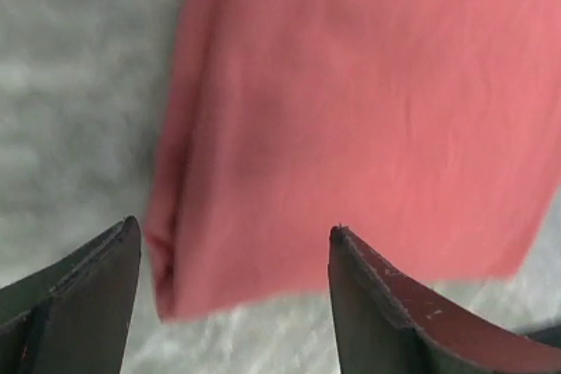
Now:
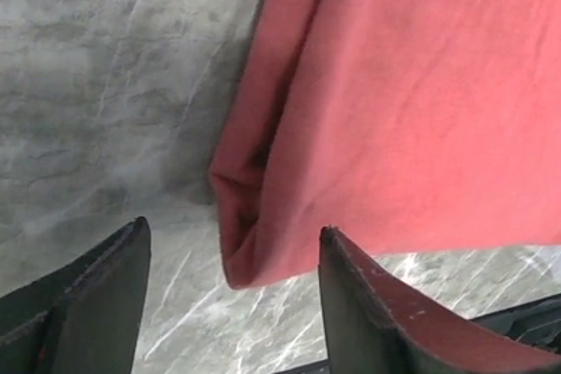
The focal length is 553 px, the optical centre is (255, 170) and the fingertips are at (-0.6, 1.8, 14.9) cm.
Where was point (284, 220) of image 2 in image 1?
[199, 265]
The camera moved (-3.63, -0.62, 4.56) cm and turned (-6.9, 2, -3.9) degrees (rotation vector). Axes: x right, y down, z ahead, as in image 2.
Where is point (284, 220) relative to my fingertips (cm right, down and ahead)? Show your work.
Same point in image 1: (199, 265)
Lens distortion: small
With the camera's turn undone = (199, 265) rotated by (6.9, -2, 3.9) degrees = (176, 193)
Disparity in x = 176 - 284 = -108 px
Pixels from centre = 176 - 255 = -79 px
Depth = (focal length * move right - pixels from centre * move ahead) / disparity = (553 * (-3.63) - (-79) * 4.56) / (-108) = (-2007.39 - (-360.24)) / (-108) = -1647.15 / (-108) = 15.3 cm
Right of the camera = (x - centre x) * depth / focal length = (284 - 255) * 15.3 / 553 = 0.8 cm
Down from the camera = (y - centre y) * depth / focal length = (220 - 170) * 15.3 / 553 = 1.4 cm
From the fingertips = (right, down, depth) - fingertips = (0.8, 1.4, 15.3) - (-0.6, 1.8, 14.9) = (1.4, -0.4, 0.4) cm
Is that point where the fingertips would close? maybe
